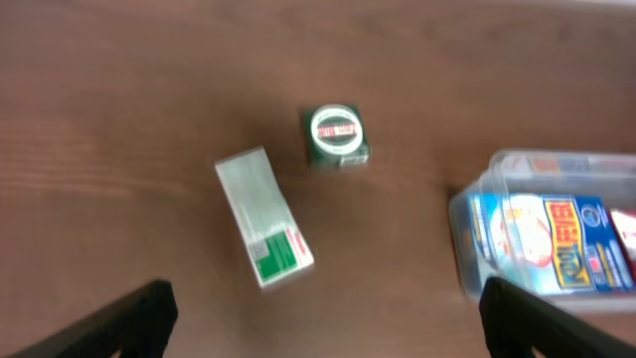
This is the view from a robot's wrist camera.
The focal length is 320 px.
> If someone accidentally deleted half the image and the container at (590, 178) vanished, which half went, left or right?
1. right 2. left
1
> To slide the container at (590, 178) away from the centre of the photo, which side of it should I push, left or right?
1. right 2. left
2
